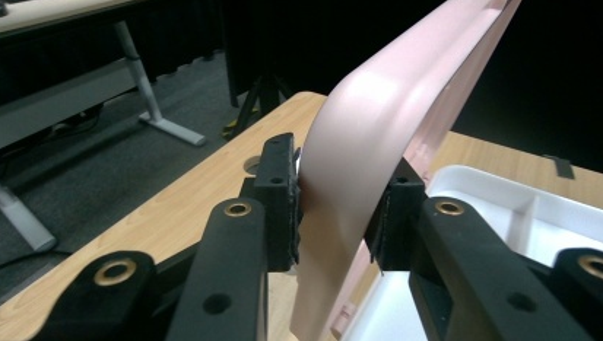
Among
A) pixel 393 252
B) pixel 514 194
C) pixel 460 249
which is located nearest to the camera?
pixel 460 249

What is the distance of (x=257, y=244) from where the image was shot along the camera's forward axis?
0.065 m

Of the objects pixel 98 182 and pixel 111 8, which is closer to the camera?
pixel 111 8

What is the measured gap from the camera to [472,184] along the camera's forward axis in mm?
283

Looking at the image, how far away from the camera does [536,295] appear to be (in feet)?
0.170

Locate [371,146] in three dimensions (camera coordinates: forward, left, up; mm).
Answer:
(79, -17, 6)

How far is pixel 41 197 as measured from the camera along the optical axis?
1.425m

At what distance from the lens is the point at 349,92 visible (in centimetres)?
8.3

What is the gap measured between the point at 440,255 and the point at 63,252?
149.0cm

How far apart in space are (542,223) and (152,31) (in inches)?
100.23

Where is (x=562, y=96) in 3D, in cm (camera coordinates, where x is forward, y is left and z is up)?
(70.7, -59.4, 16.8)

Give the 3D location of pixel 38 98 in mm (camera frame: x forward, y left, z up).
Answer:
(1390, 1151, 317)

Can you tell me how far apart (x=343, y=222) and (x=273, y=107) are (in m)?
1.587

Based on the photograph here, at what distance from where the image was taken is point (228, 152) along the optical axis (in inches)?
21.10

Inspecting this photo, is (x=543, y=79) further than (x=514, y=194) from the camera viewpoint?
Yes

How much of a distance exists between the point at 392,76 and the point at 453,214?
3.8 centimetres

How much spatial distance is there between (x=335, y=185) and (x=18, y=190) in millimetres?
1909

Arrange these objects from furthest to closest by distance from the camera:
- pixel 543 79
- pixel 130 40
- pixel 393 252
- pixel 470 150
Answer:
1. pixel 130 40
2. pixel 543 79
3. pixel 470 150
4. pixel 393 252

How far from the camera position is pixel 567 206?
24.8 cm

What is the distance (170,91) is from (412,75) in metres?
2.352

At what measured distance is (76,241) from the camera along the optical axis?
1.238 metres

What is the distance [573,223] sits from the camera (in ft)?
0.823
